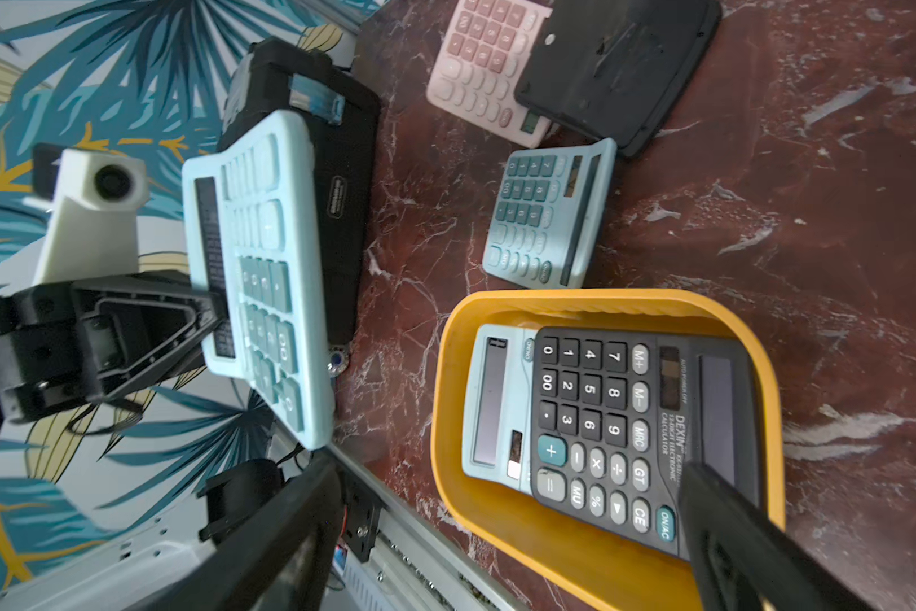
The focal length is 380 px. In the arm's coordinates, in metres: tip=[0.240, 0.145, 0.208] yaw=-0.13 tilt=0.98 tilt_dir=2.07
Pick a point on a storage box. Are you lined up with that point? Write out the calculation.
Storage box: at (448, 403)
Spot straight below the gripper: (702, 427)
Error right in the picture ≈ -0.198 m
Error up in the picture ≈ 0.004 m
Picture right, in the arm's axes = (cos(yaw), sin(yaw)) = (cos(-0.13), sin(-0.13)) = (0.992, -0.130)
Picture up, in the arm's axes = (-sin(yaw), cos(yaw)) = (0.130, 0.992)
Move = error right × picture right + error up × picture up = -0.198 × (0.992, -0.130) + 0.004 × (0.130, 0.992) = (-0.196, 0.030) m
Target = tip + move = (0.240, 0.145) + (-0.196, 0.030) = (0.044, 0.175) m
Length of the move = √((-0.196)² + 0.030²) = 0.198 m
Lined up (within 0.02 m)? 0.198 ≥ 0.02, so no
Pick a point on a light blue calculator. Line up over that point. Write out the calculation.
Light blue calculator: at (495, 396)
Spot straight below the gripper: (702, 427)
Error right in the picture ≈ -0.160 m
Error up in the picture ≈ 0.010 m
Picture right, in the arm's axes = (cos(yaw), sin(yaw)) = (cos(-0.13), sin(-0.13)) = (0.992, -0.130)
Picture up, in the arm's axes = (-sin(yaw), cos(yaw)) = (0.130, 0.992)
Move = error right × picture right + error up × picture up = -0.160 × (0.992, -0.130) + 0.010 × (0.130, 0.992) = (-0.157, 0.031) m
Target = tip + move = (0.240, 0.145) + (-0.157, 0.031) = (0.083, 0.176) m
Length of the move = √((-0.157)² + 0.031²) = 0.160 m
Lined up before moving (within 0.02 m)? 0.160 ≥ 0.02, so no
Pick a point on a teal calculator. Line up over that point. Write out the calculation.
Teal calculator: at (545, 215)
Spot straight below the gripper: (702, 427)
Error right in the picture ≈ -0.110 m
Error up in the picture ≈ 0.152 m
Picture right, in the arm's axes = (cos(yaw), sin(yaw)) = (cos(-0.13), sin(-0.13)) = (0.992, -0.130)
Picture up, in the arm's axes = (-sin(yaw), cos(yaw)) = (0.130, 0.992)
Move = error right × picture right + error up × picture up = -0.110 × (0.992, -0.130) + 0.152 × (0.130, 0.992) = (-0.089, 0.165) m
Target = tip + move = (0.240, 0.145) + (-0.089, 0.165) = (0.151, 0.310) m
Length of the move = √((-0.089)² + 0.165²) = 0.187 m
Lined up before moving (within 0.02 m)? 0.187 ≥ 0.02, so no
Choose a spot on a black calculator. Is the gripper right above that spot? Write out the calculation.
Black calculator: at (607, 427)
Spot straight below the gripper: (702, 427)
Error right in the picture ≈ -0.057 m
Error up in the picture ≈ -0.004 m
Picture right, in the arm's axes = (cos(yaw), sin(yaw)) = (cos(-0.13), sin(-0.13)) = (0.992, -0.130)
Picture up, in the arm's axes = (-sin(yaw), cos(yaw)) = (0.130, 0.992)
Move = error right × picture right + error up × picture up = -0.057 × (0.992, -0.130) + (-0.004) × (0.130, 0.992) = (-0.057, 0.003) m
Target = tip + move = (0.240, 0.145) + (-0.057, 0.003) = (0.183, 0.148) m
Length of the move = √((-0.057)² + 0.003²) = 0.057 m
Lined up (within 0.02 m)? 0.057 ≥ 0.02, so no
